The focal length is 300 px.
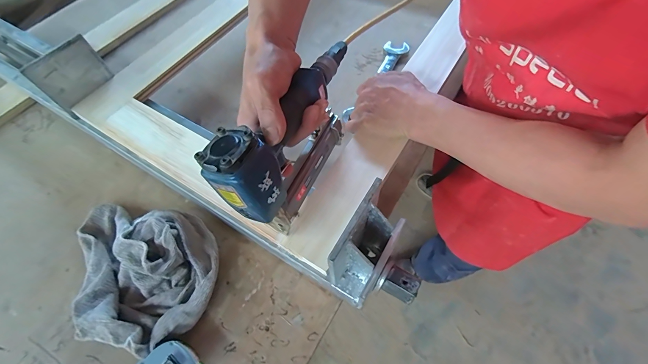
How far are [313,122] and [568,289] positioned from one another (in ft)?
4.065

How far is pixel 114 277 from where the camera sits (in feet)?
1.360

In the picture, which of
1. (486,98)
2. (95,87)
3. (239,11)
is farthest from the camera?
(239,11)

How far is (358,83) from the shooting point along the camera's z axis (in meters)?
0.614

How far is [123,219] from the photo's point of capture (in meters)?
0.435

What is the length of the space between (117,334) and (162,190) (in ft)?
0.715

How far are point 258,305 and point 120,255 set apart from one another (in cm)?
19.3

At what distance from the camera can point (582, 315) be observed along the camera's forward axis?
3.383ft

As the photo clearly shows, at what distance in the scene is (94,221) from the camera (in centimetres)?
46.5

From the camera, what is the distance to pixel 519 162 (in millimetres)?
289

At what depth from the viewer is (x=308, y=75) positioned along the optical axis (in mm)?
336

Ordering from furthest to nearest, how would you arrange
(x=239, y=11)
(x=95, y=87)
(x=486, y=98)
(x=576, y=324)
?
(x=576, y=324), (x=239, y=11), (x=95, y=87), (x=486, y=98)

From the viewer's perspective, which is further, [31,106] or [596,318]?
[596,318]

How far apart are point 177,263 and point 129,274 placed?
71 millimetres

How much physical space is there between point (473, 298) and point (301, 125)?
3.439ft

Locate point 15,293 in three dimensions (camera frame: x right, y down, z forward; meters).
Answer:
(-0.431, 0.156, 0.424)

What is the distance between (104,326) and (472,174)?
1.884 feet

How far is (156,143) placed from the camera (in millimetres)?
448

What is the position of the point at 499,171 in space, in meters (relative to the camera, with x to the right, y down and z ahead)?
(0.176, -0.011, 0.303)

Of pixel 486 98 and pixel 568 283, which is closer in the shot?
pixel 486 98

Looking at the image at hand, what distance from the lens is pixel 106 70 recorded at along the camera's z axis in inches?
20.22

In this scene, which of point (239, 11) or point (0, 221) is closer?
point (0, 221)

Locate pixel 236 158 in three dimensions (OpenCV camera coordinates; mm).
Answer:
(-71, -19, 244)
